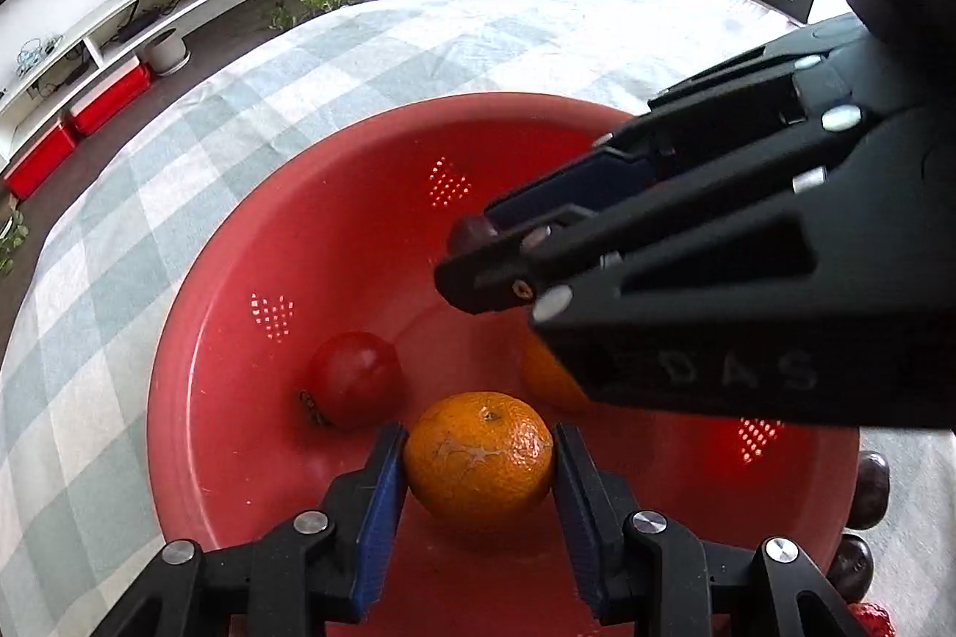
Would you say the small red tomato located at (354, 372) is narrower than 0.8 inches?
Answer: No.
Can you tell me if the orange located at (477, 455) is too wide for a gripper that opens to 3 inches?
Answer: No.
